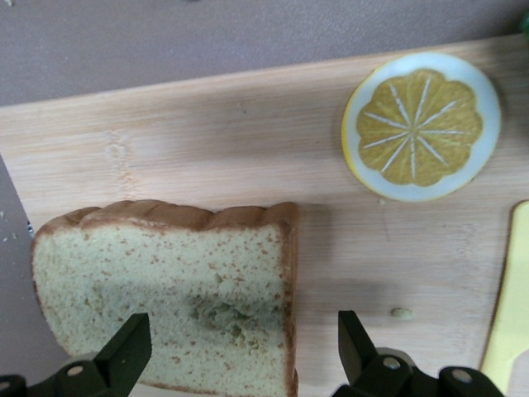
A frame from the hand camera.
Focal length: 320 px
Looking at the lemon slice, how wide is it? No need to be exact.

0.06 m.

